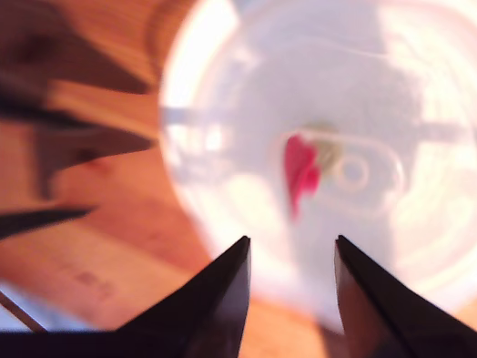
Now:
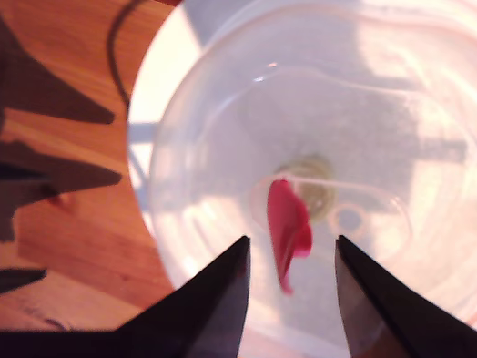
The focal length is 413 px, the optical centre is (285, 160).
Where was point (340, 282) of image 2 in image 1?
on the gripper
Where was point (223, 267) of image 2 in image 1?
on the gripper
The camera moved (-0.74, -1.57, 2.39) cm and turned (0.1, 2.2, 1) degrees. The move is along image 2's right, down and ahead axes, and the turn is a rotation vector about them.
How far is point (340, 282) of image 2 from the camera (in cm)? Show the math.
Match in image 1: it moves with the camera, so can't triangulate
Depth ~ 11.8 cm
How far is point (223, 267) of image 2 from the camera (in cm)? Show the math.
Match in image 1: it moves with the camera, so can't triangulate
Depth ~ 10.6 cm
